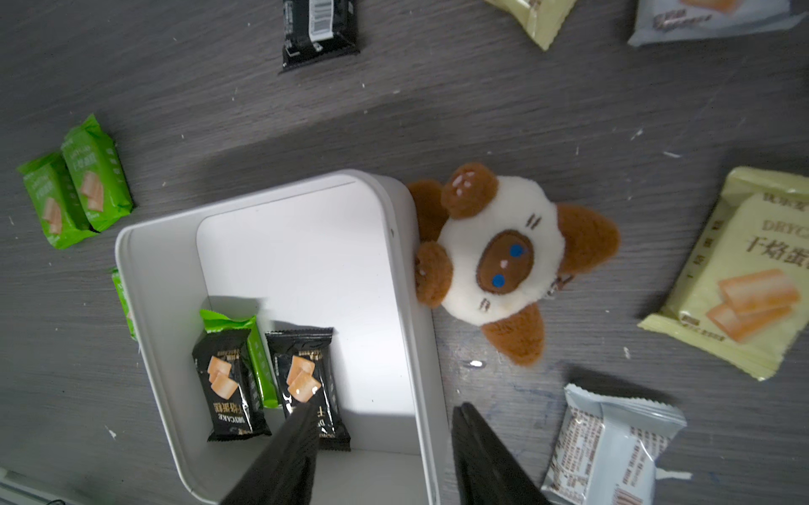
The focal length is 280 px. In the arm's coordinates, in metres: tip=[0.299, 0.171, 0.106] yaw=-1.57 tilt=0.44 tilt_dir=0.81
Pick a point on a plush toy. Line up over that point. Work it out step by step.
Plush toy: pixel (498, 253)
Going straight down, the gripper lands at: (421, 358)
Offset right in the picture: about 0.030 m
Offset up in the picture: about 0.044 m
Picture right, in the arm's axes = (cos(yaw), sin(yaw)) = (cos(-1.57), sin(-1.57)) = (0.001, -1.000)
Picture up, in the arm's axes = (-sin(yaw), cos(yaw)) = (1.000, 0.001)
Move = offset right * picture right + offset up * picture up = 0.030 * (0.001, -1.000) + 0.044 * (1.000, 0.001) = (0.044, -0.030) m
New position = tip + move = (0.299, 0.171) + (0.044, -0.030) = (0.343, 0.141) m
Length of the move = sqrt(0.044^2 + (-0.030)^2) = 0.053 m
Lined up to begin with (within 0.02 m)? 0.053 >= 0.02, so no
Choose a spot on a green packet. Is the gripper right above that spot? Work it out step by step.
Green packet: pixel (259, 354)
Going straight down, the gripper lands at: (421, 358)
Offset right in the picture: about -0.136 m
Offset up in the picture: about -0.042 m
Picture right, in the arm's axes = (cos(yaw), sin(yaw)) = (cos(-1.57), sin(-1.57)) = (0.001, -1.000)
Picture up, in the arm's axes = (-sin(yaw), cos(yaw)) = (1.000, 0.001)
Move = offset right * picture right + offset up * picture up = -0.136 * (0.001, -1.000) + (-0.042) * (1.000, 0.001) = (-0.042, 0.136) m
New position = tip + move = (0.299, 0.171) + (-0.042, 0.136) = (0.257, 0.307) m
Length of the move = sqrt((-0.042)^2 + 0.136^2) = 0.142 m
Lined up (within 0.02 m)? 0.142 >= 0.02, so no
